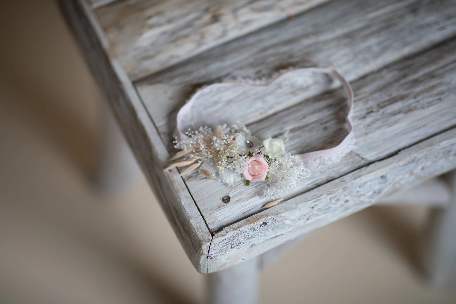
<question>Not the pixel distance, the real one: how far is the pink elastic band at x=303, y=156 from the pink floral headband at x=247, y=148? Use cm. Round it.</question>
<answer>About 5 cm apart.</answer>
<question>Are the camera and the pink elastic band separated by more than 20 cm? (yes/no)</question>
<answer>Yes.</answer>
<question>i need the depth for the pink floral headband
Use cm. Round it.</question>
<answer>The pink floral headband sits about 45 cm away.</answer>
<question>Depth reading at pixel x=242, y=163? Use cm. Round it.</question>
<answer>The camera is 42 cm from pixel x=242, y=163.</answer>
